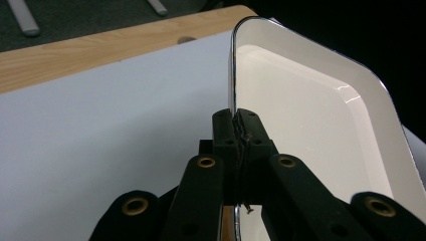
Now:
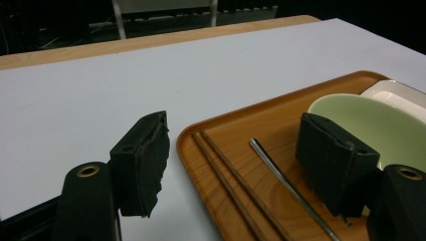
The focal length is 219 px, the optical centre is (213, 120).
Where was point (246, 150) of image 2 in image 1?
out of view
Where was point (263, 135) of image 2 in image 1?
out of view
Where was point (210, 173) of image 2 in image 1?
out of view
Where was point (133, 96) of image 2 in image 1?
out of view
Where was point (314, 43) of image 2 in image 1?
hidden
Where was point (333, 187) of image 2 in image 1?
on the gripper
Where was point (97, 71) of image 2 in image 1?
out of view
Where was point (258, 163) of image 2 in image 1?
out of view
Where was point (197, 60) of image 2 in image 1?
[90, 117]
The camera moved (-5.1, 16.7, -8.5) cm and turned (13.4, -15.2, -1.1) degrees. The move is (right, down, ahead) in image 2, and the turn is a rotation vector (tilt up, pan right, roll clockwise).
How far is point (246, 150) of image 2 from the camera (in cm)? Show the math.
Match in image 1: out of view, so can't triangulate
Depth by eye ≈ 24.4 cm
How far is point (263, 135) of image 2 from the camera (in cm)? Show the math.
Match in image 1: out of view, so can't triangulate
Depth by eye ≈ 26.3 cm
